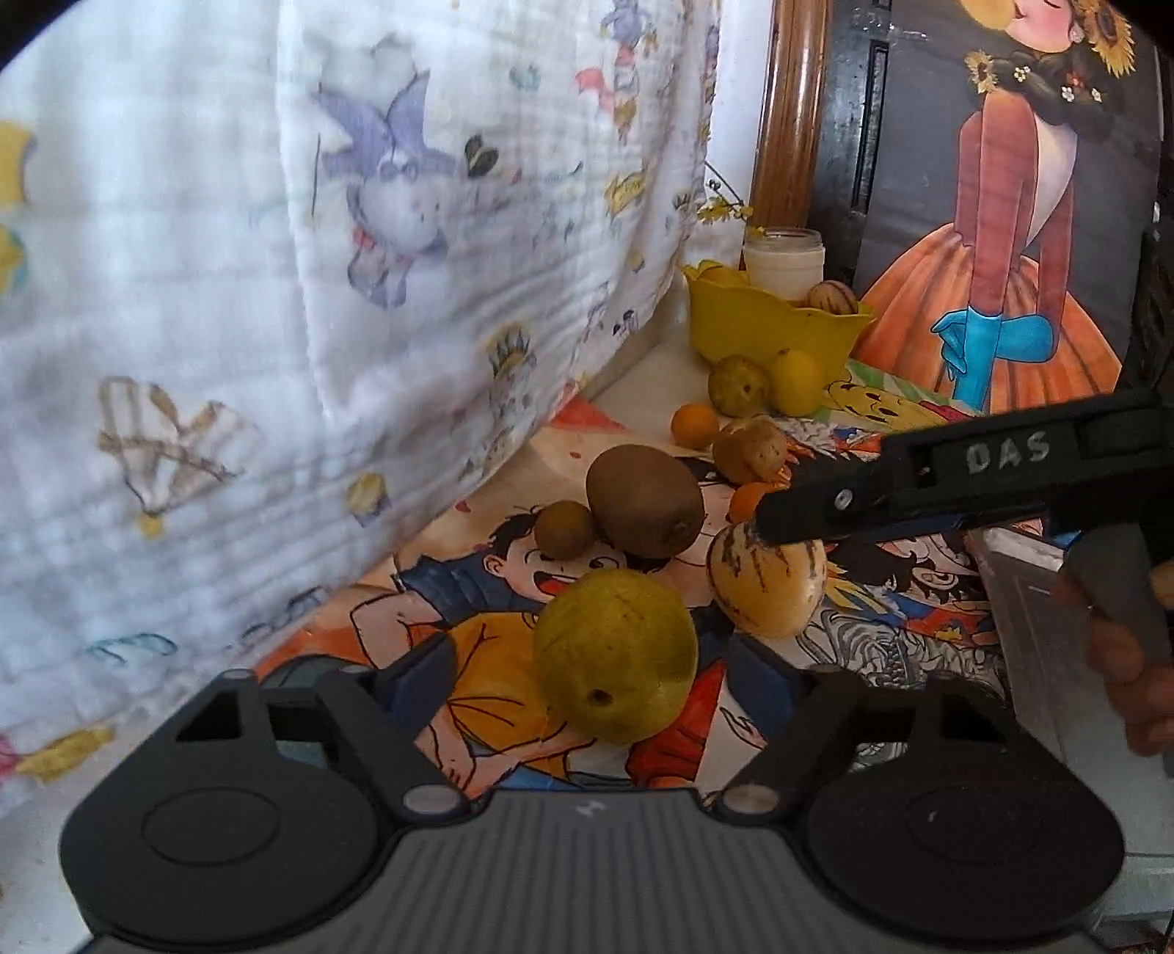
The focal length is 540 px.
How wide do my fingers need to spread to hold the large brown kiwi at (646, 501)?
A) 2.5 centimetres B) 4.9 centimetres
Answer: B
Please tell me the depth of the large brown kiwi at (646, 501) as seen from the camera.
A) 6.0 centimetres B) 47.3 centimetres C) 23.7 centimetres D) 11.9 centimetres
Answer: C
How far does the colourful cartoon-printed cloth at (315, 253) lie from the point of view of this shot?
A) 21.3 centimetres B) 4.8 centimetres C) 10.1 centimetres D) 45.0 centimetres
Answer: C
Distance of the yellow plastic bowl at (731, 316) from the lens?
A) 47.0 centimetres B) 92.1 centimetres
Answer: A
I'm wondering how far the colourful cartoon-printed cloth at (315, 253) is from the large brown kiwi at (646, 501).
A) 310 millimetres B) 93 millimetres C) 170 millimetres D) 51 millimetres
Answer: C
